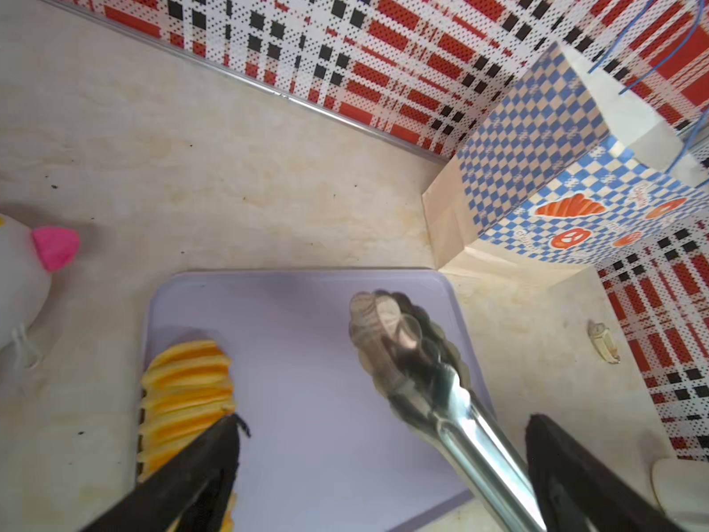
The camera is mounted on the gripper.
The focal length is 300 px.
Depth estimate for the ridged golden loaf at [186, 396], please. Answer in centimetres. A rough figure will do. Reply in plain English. The ridged golden loaf at [186, 396] appears at a camera distance of 25 centimetres.
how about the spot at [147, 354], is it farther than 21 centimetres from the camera Yes
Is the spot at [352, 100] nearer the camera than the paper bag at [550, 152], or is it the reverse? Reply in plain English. Looking at the spot at [352, 100] and the paper bag at [550, 152], what sits nearer the lens is the paper bag at [550, 152].
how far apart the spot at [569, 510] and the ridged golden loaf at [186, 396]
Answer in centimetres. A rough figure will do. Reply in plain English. Between the spot at [569, 510] and the ridged golden loaf at [186, 396], the distance is 26 centimetres.
